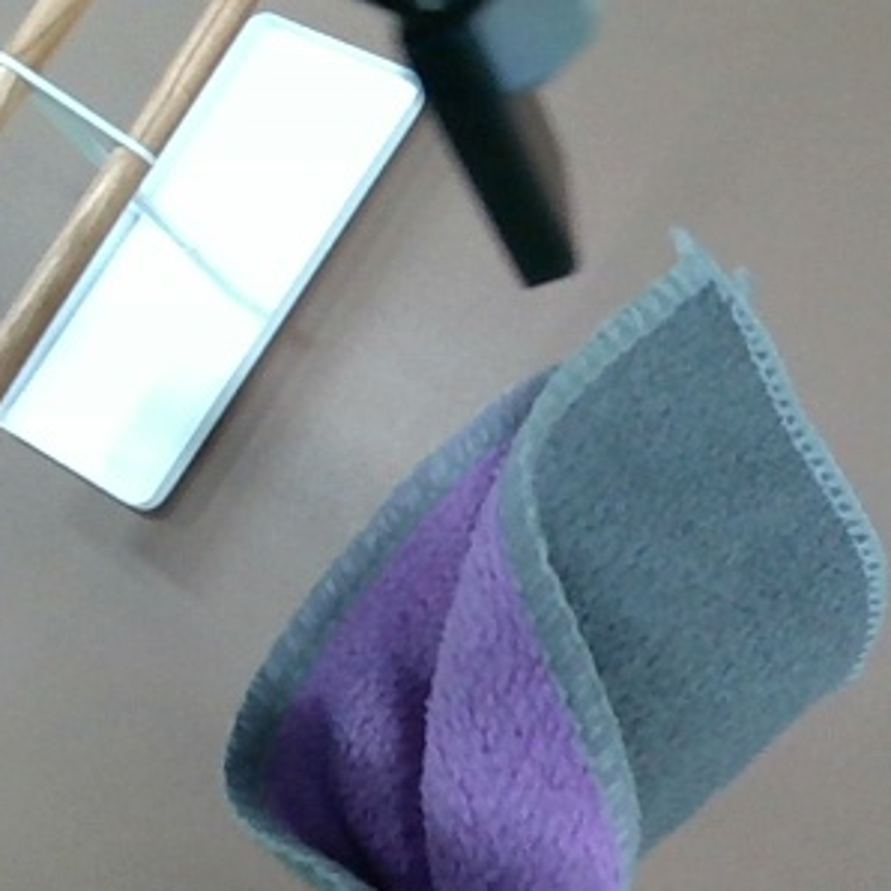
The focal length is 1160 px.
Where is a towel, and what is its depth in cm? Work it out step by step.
Location: (626, 578)
Endpoints: (282, 638), (671, 828)
Size in pixels = √((671 − 282)² + (828 − 638)²) = 433 px
True size ≈ 5.8 cm
Depth = focal length × true size ÷ size in pixels = 1160 × 5.8 ÷ 433 = 15.5 cm
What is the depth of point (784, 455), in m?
0.149
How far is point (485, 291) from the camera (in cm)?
50.6
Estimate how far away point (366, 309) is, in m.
0.515
